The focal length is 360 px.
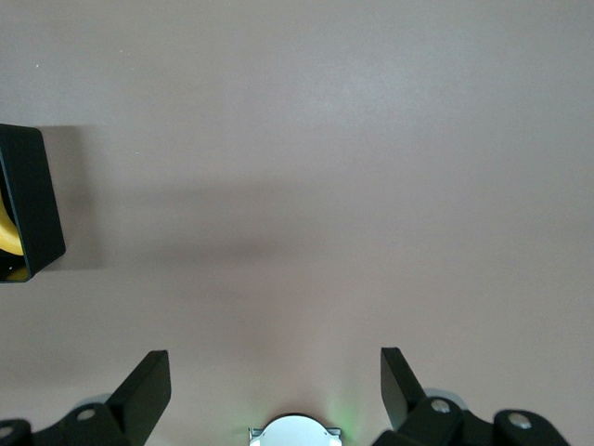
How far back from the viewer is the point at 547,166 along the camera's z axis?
0.588m

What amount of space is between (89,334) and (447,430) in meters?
0.757

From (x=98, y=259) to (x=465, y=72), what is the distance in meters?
0.698

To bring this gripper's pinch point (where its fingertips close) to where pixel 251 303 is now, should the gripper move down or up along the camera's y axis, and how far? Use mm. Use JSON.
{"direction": "down", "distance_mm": 86}

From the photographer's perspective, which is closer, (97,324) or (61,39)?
(61,39)

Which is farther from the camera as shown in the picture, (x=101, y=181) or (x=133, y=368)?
(x=133, y=368)

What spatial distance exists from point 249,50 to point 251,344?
0.515 metres

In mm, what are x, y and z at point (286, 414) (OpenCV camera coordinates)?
(-26, 385, 723)

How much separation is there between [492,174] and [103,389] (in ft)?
2.750

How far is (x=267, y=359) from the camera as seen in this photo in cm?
69.2

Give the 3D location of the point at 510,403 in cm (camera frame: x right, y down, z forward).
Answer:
(41.9, 35.5, 70.5)

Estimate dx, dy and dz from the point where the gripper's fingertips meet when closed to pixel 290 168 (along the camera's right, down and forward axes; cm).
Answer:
(-0.3, -15.3, 43.6)

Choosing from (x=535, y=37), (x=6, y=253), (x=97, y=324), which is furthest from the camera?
(x=97, y=324)

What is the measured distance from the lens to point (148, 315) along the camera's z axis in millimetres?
673

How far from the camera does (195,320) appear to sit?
67.3 centimetres

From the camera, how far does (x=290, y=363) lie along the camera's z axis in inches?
27.29

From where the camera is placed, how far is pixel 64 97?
57.7 cm

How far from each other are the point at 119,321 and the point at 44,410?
276 mm

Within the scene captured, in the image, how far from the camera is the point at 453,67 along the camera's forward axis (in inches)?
21.83

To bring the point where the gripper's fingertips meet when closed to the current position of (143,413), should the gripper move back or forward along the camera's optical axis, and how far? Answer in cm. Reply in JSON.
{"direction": "back", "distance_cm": 3.8}

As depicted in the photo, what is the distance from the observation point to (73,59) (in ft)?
1.846

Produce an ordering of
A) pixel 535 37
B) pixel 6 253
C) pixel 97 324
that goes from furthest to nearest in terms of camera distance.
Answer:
pixel 97 324
pixel 6 253
pixel 535 37

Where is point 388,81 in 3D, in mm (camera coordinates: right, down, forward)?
(140, -225, 562)

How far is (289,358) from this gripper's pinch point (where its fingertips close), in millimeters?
562

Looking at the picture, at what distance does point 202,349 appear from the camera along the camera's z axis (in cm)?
68.9

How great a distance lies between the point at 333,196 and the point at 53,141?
1.573 ft
